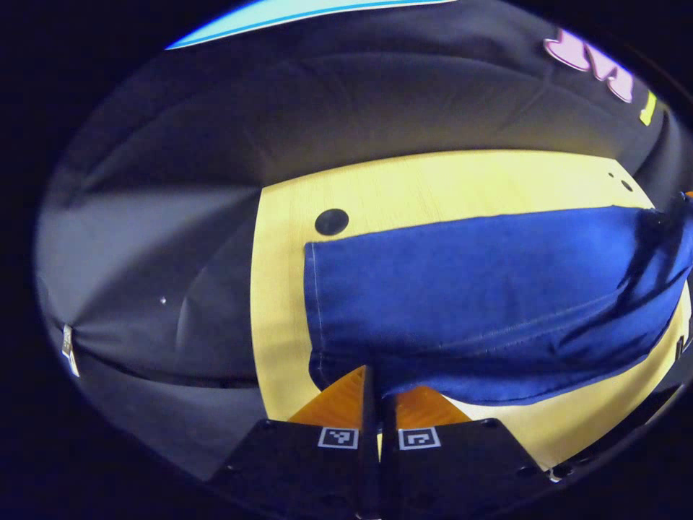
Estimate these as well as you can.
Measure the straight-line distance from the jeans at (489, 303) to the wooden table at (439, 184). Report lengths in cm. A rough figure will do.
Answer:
28
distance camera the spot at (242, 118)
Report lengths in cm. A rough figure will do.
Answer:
23
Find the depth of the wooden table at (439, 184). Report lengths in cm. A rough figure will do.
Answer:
41
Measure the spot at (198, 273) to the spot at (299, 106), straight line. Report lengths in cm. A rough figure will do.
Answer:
48
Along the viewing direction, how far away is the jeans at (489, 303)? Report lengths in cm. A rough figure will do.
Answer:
28
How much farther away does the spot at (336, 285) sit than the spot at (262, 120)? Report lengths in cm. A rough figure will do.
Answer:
10
